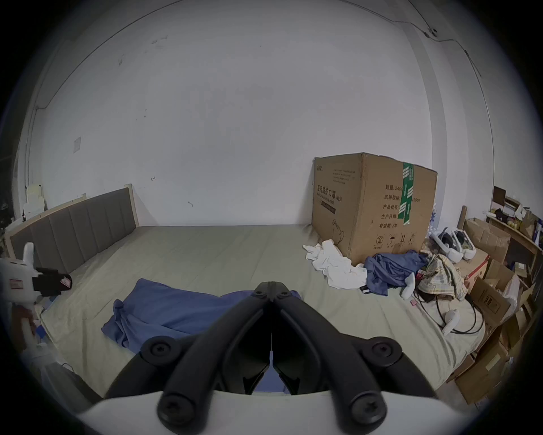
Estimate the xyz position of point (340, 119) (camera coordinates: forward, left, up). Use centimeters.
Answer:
(98.9, -52.0, 73.7)

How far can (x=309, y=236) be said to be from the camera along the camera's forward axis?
1.000 metres

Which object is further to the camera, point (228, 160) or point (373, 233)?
point (228, 160)

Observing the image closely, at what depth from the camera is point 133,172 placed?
3.318 ft

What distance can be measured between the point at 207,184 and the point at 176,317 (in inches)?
36.58

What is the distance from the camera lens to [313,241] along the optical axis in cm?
91.8

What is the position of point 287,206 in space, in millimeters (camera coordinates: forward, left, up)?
(1186, -122, 84)

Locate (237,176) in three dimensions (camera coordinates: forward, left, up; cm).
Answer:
(109.6, 23.9, 29.7)

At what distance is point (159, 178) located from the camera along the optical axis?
41.47 inches

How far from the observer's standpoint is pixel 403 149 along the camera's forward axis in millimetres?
1057

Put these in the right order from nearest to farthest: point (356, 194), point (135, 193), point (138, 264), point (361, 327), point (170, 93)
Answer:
point (361, 327)
point (356, 194)
point (138, 264)
point (170, 93)
point (135, 193)

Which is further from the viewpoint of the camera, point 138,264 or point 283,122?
point 283,122

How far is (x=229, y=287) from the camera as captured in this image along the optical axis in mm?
544

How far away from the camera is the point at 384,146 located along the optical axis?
3.457 feet

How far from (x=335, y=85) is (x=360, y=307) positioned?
140.5 cm

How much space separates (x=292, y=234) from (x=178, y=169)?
37.50 inches

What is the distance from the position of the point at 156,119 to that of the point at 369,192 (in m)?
1.493

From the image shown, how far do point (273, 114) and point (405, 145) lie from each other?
48.04 inches

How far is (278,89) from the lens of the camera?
911 mm

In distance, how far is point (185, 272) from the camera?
0.604 m

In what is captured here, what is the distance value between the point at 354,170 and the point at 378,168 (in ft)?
0.330

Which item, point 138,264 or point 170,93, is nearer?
point 138,264

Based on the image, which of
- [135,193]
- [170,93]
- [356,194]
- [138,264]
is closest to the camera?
[356,194]
